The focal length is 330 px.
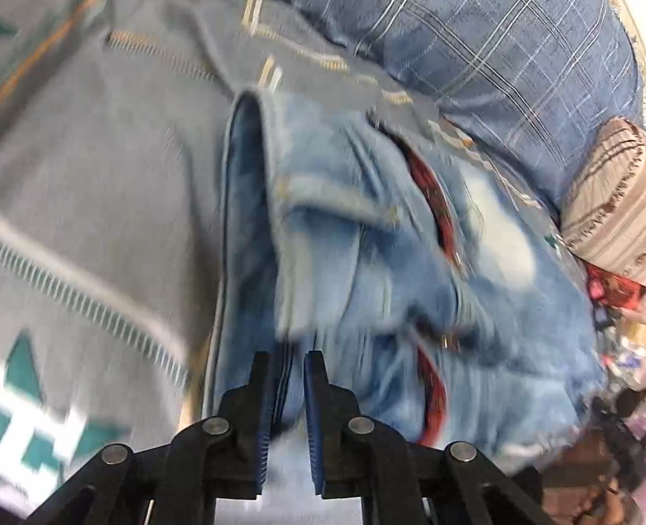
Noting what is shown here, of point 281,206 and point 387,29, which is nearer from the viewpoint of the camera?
point 281,206

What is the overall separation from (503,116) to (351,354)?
1.603 ft

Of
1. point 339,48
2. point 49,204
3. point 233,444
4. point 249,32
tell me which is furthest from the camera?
point 339,48

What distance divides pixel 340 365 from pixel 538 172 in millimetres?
593

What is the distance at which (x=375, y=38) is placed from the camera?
345 millimetres

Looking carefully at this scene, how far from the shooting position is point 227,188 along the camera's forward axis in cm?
15.4

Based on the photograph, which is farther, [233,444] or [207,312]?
[207,312]

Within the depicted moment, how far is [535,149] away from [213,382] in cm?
60.6

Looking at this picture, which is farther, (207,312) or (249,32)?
(249,32)

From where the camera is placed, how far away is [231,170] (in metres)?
0.154

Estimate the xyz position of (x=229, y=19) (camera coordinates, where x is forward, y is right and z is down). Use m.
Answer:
(0.262, -0.087, -0.249)

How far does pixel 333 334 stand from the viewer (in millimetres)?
128

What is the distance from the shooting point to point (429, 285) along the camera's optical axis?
0.159 m

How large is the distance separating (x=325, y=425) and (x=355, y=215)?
0.091m

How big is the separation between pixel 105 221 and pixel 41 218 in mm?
32

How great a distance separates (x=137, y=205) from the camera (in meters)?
0.139

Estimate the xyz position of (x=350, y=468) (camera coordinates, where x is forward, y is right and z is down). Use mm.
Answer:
(68, 8, 48)

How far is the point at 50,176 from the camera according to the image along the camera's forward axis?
0.379 ft

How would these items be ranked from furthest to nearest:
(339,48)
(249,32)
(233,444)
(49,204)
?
(339,48)
(249,32)
(49,204)
(233,444)

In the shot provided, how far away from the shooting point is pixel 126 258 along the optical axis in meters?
0.128

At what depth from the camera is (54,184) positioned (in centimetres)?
11.6

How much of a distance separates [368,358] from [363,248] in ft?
0.157

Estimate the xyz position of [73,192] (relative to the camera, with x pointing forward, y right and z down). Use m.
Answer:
(0.121, -0.115, -0.034)
